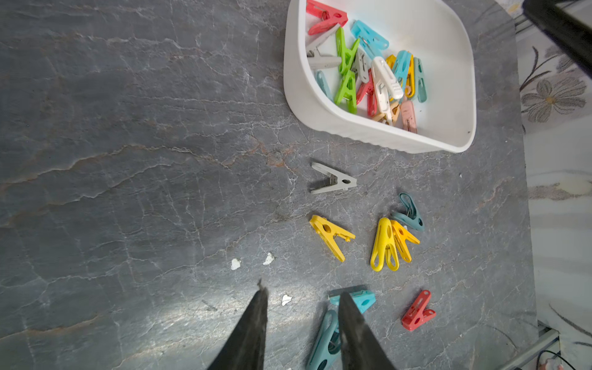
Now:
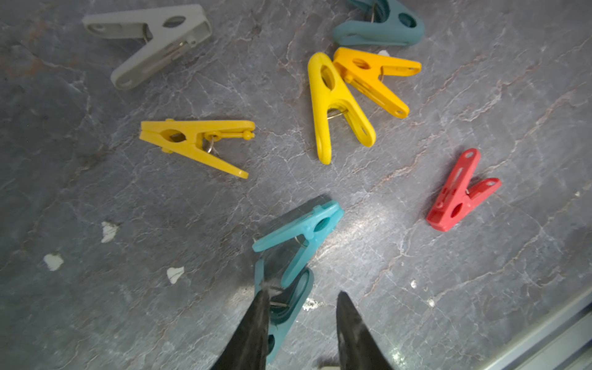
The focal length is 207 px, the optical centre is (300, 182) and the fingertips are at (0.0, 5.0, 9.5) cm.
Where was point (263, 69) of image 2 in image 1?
[362, 211]
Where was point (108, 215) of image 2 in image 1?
[273, 250]
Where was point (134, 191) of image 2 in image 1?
[290, 243]
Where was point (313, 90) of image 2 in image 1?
[382, 233]
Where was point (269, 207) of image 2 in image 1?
[341, 280]
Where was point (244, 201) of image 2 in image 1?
[332, 272]
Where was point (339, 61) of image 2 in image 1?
[393, 226]
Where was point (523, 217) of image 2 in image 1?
[438, 339]
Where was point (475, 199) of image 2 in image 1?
[424, 318]
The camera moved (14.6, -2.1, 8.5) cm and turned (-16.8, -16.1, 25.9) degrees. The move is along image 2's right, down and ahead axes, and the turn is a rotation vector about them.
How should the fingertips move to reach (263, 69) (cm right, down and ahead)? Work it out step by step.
Match in image 1: (362, 211)
Lens distortion: small
With the camera's turn undone = (362, 211) rotated by (16.8, 16.1, -25.9) degrees = (427, 101)
Shift in x = 427 - 263 = 164 px
Pixels from centre = 427 - 300 = 127 px
Depth = (focal length · move right - pixels from centre · move ahead) / shift = (207 · 14.6 - 127 · 8.5) / 164 = (3022.2 - 1079.5) / 164 = 1942.7 / 164 = 11.8 cm
Right of the camera ≈ -2.1 cm
Down from the camera ≈ -6.1 cm
From the fingertips = (right, down, depth) - fingertips = (-2.1, -6.1, 11.8) - (0.0, 5.0, 9.5) = (-2.1, -11.1, 2.3) cm
If I closed now, would that point be between the fingertips? no
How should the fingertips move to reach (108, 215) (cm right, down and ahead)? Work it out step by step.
Match in image 1: (273, 250)
Lens distortion: small
With the camera's turn undone = (273, 250) rotated by (16.8, 16.1, -25.9) degrees = (348, 181)
Shift in x = 348 - 108 = 240 px
Pixels from centre = 348 - 300 = 48 px
Depth = (focal length · move right - pixels from centre · move ahead) / shift = (207 · 14.6 - 48 · 8.5) / 240 = (3022.2 - 408) / 240 = 2614.2 / 240 = 10.9 cm
Right of the camera ≈ -10.2 cm
Down from the camera ≈ 1.6 cm
From the fingertips = (right, down, depth) - fingertips = (-10.2, 1.6, 10.9) - (0.0, 5.0, 9.5) = (-10.2, -3.4, 1.4) cm
If I closed now, would that point be between the fingertips? no
